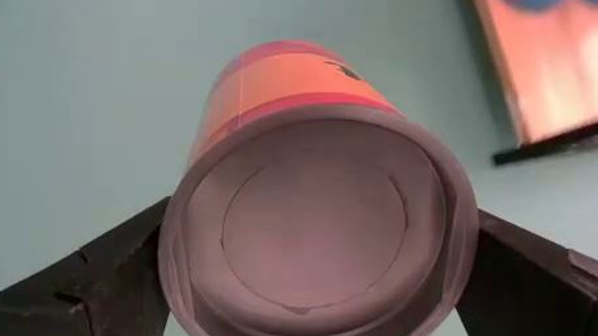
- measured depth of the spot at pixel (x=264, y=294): 3.9 in.
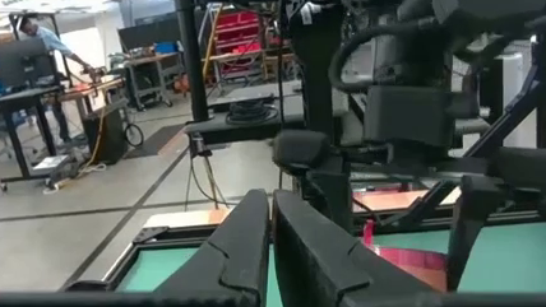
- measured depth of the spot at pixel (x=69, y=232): 118.1 in.
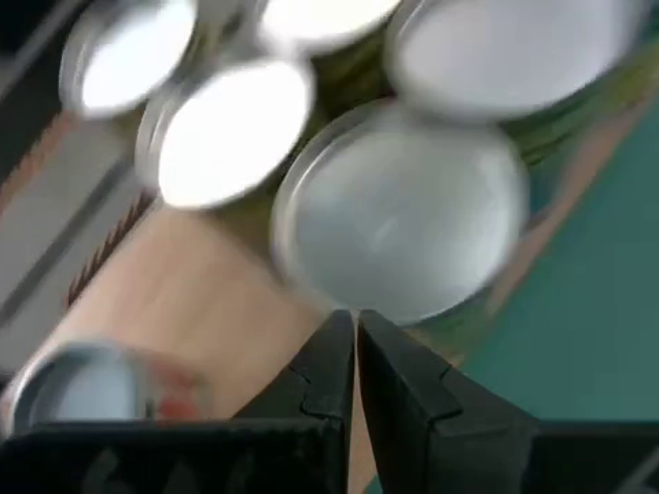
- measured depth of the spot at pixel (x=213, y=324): 9.4 in.
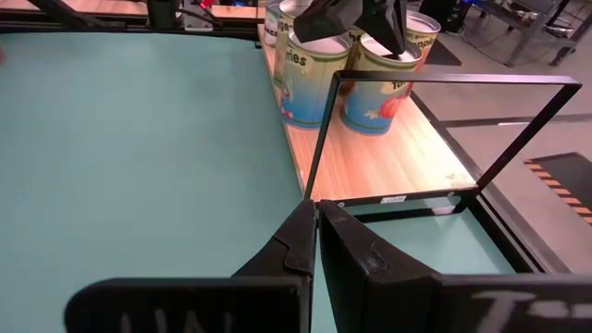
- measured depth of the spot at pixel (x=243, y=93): 17.9 in.
